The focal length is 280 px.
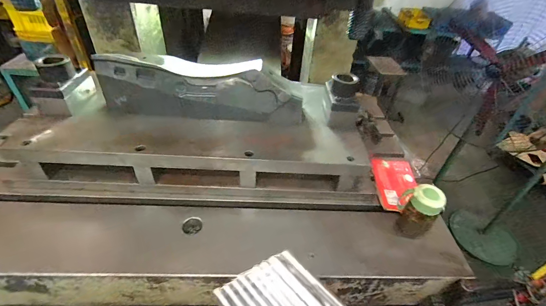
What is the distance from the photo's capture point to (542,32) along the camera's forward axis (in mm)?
1137

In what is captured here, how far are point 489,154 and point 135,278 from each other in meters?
2.401

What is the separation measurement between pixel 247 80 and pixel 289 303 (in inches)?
20.42

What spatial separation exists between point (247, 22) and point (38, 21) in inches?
40.95

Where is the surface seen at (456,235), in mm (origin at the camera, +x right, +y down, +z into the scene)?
(1426, 637, 2111)

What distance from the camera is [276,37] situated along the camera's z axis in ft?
4.823

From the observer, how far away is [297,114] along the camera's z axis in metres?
0.759

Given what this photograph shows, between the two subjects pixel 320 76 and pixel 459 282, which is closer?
pixel 459 282

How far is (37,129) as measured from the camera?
684mm

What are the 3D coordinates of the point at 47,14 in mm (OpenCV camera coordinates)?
(-983, -608, 1238)

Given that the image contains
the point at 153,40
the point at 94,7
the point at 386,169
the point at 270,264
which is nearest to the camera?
the point at 270,264

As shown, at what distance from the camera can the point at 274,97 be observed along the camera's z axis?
0.723 metres

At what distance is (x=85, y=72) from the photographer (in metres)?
0.755

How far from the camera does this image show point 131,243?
63.1 centimetres

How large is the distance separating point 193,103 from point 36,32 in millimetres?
1307

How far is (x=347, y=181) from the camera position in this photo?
2.306 feet

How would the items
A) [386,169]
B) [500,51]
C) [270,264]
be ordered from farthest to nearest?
[500,51] > [386,169] > [270,264]

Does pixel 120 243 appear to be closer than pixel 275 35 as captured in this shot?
Yes

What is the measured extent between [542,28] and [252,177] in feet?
4.634

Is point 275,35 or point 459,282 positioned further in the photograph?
point 275,35

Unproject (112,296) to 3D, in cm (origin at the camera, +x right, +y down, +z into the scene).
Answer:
(-34.6, 31.0, 63.1)

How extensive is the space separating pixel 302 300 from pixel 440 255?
1.445 ft

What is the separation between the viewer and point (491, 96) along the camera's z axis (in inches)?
59.98
